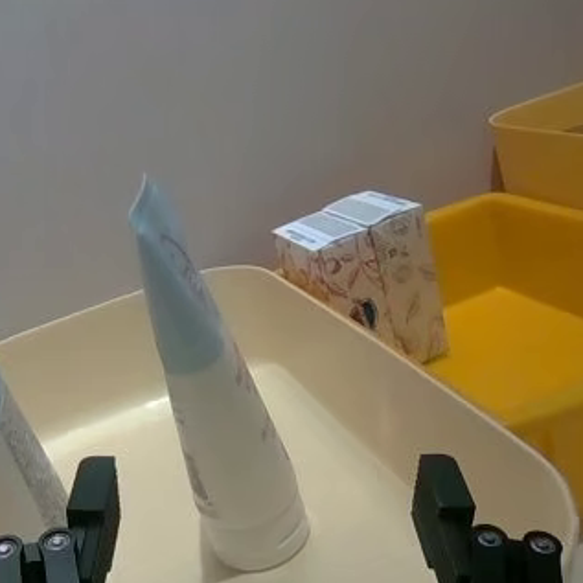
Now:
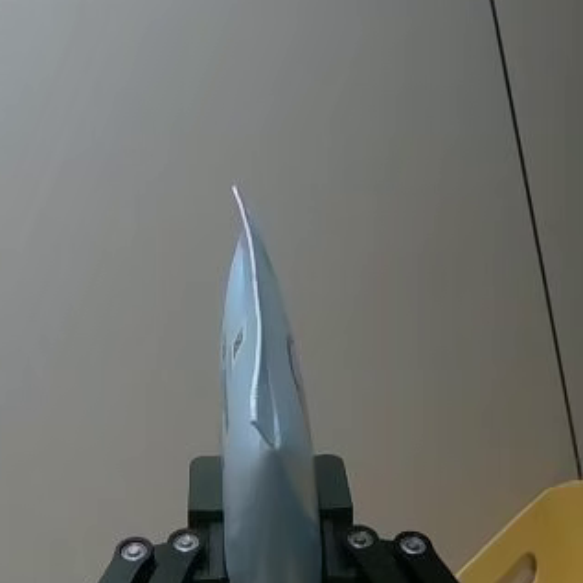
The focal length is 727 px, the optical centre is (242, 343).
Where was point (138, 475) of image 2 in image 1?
out of view
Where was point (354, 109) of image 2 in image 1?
out of view
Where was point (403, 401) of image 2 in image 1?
out of view
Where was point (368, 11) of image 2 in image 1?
out of view
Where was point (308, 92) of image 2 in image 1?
out of view
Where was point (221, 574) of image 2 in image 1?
moved
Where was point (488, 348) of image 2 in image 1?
out of view
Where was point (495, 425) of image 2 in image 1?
out of view
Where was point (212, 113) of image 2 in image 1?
out of view
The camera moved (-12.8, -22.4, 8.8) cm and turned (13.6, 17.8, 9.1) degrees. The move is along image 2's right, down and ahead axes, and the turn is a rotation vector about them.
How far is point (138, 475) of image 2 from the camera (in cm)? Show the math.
Match in image 1: out of view, so can't triangulate
Depth by eye ~ 34.6 cm
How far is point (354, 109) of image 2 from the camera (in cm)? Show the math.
Match in image 1: out of view, so can't triangulate
Depth by eye ~ 41.3 cm
